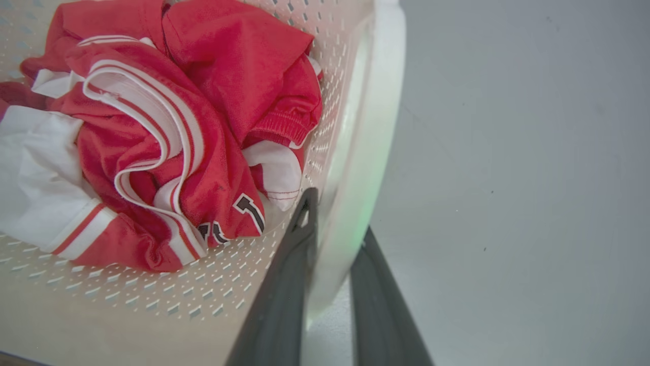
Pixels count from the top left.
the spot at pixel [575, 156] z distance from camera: 23.7 cm.
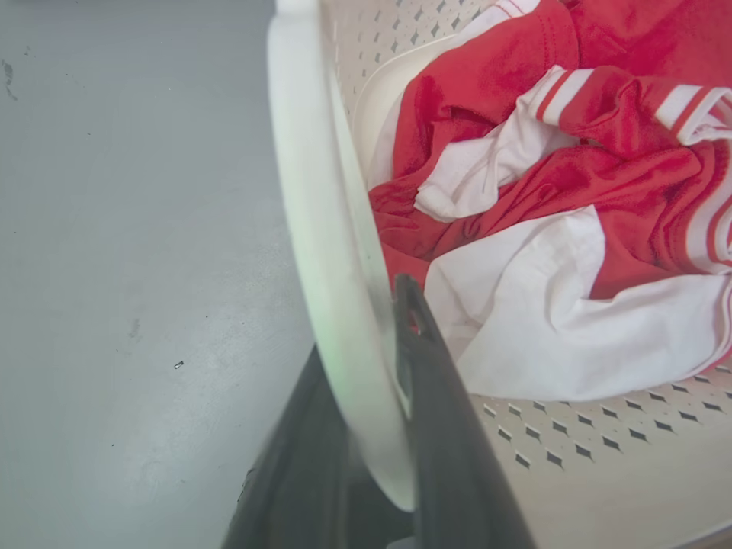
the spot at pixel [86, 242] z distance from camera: 39.9 cm.
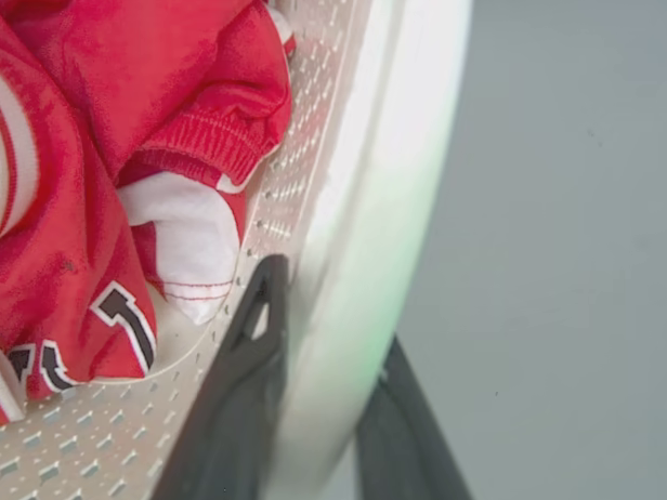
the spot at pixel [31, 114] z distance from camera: 16.4 cm.
